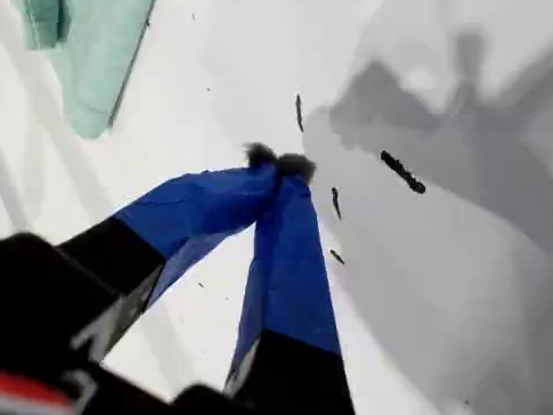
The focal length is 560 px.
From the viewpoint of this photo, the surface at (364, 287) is 17 centimetres away.
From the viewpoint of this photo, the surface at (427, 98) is 14 centimetres away.
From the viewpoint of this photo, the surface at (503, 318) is 13 centimetres away.
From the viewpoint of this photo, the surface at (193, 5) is 21 centimetres away.
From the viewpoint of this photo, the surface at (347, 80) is 16 centimetres away.
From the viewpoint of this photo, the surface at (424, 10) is 13 centimetres away.
